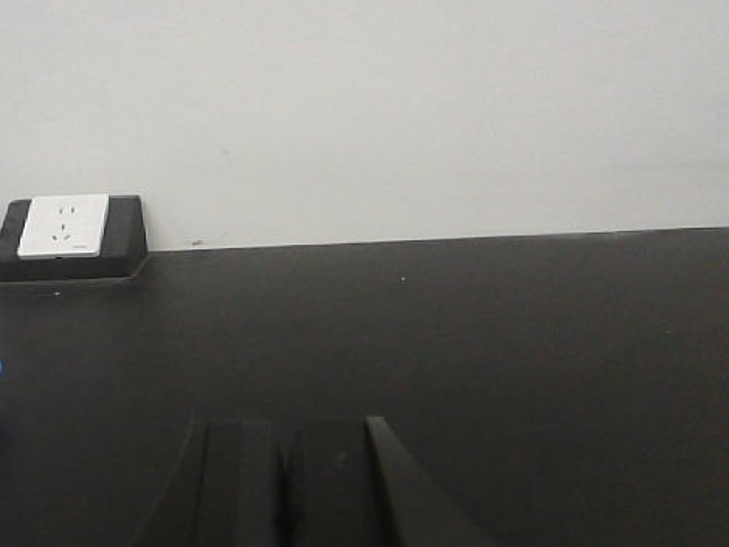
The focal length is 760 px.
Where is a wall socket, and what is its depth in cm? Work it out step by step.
Position in the image: (65, 228)
Endpoints: (24, 226), (104, 226)
Span in the image = 104 - 24 = 80 px
Physical span: about 8.8 cm
Distance = focal length * physical span / span in the image = 760 * 8.8 / 80 = 83.6 cm
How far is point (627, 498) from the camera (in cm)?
40.6
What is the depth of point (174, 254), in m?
0.869
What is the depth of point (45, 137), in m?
0.858
